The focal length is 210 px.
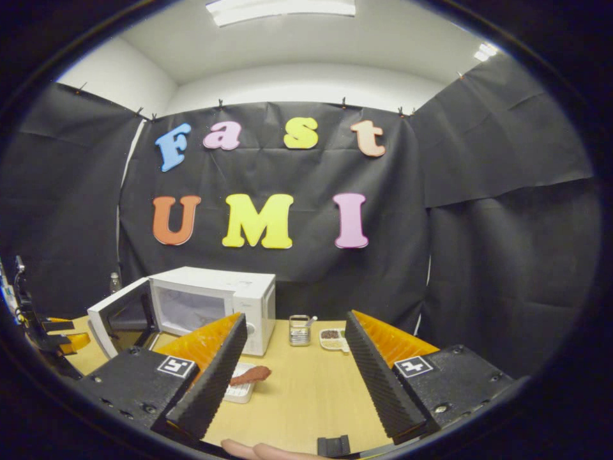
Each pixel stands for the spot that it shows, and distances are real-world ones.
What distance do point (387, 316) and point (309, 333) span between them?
0.50 m

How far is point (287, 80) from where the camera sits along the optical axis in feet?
4.12

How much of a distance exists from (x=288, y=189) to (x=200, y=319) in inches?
31.33

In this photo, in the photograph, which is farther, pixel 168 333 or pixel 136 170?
pixel 136 170

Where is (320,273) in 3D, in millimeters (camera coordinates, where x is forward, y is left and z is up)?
(962, -71, -234)

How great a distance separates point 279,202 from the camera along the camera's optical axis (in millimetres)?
1010

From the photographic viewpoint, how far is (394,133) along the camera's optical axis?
3.325 feet

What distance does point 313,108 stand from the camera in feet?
3.45

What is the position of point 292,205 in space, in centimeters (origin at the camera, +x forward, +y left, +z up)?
(100.6, 7.0, 13.8)

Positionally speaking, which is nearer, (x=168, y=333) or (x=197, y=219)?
(x=168, y=333)

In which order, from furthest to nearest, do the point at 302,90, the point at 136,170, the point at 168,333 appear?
the point at 302,90
the point at 136,170
the point at 168,333

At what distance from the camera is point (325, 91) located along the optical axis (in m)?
1.22

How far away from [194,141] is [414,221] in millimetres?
1317

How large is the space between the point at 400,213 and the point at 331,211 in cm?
36.2

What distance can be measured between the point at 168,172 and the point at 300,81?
4.251ft

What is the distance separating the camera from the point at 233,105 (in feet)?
3.41

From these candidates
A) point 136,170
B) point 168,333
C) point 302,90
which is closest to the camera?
point 168,333

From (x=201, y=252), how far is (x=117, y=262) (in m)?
0.53

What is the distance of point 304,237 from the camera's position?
984 millimetres

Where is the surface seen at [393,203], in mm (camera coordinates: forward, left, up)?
(998, -457, 157)

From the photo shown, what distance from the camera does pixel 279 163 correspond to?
3.343 ft

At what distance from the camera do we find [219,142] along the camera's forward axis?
39.63 inches
